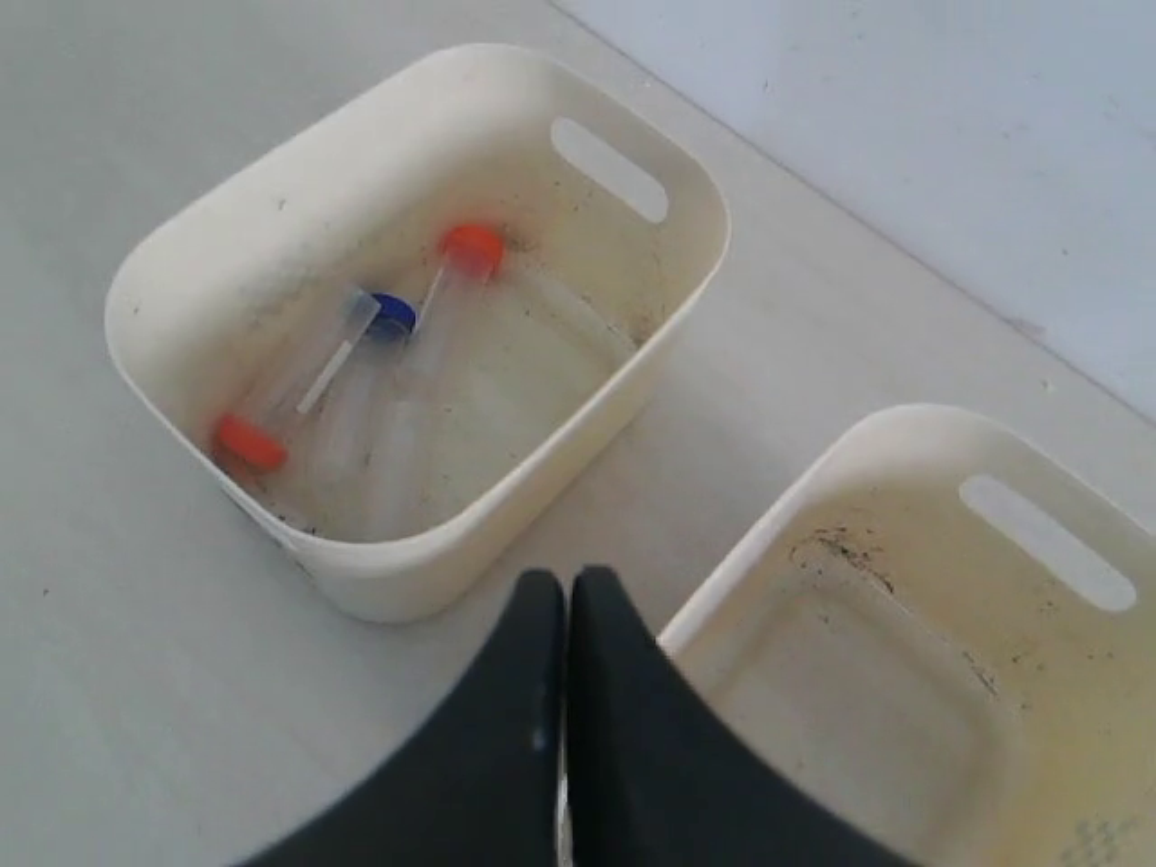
Would swinging the camera left bring the blue cap at (389, 313) closer to the middle of the image?
Answer:
yes
If an object sitting exactly at the photo's centre swapped places with the blue cap at (389, 313), which way would the blue cap at (389, 313) move, right or left?
Answer:
right
